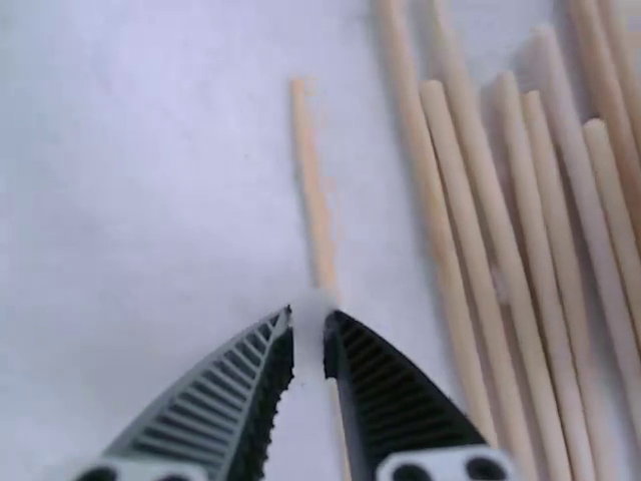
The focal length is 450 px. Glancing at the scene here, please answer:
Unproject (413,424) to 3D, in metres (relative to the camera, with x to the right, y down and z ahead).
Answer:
(0.018, 0.035, 0.088)

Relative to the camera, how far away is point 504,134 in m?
0.114

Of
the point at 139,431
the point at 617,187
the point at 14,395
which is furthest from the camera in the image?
the point at 14,395

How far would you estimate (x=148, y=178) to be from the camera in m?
0.123

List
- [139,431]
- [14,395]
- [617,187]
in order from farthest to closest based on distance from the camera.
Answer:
[14,395] → [617,187] → [139,431]

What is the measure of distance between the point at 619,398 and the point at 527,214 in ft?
0.194

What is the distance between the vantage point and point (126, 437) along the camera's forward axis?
8.3 cm

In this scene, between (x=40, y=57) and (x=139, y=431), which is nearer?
(x=139, y=431)

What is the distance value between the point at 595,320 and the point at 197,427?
0.104 m

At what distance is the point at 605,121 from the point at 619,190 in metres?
0.017

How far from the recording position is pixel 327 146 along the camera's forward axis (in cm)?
11.8

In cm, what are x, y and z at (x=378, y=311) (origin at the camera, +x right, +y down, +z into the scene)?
(1.6, 1.9, 12.4)

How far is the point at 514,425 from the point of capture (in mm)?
126

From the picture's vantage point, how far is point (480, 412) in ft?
0.413

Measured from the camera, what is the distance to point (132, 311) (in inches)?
5.11

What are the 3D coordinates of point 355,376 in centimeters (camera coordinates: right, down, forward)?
(0.8, 3.0, 10.2)

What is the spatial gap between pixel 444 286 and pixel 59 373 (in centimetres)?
11.5

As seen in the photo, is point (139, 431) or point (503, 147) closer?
point (139, 431)

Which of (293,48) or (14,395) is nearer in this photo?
(293,48)

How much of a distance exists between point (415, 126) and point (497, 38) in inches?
1.12

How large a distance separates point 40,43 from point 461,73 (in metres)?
0.109

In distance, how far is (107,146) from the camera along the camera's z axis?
4.80 inches

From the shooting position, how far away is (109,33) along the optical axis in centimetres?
11.7
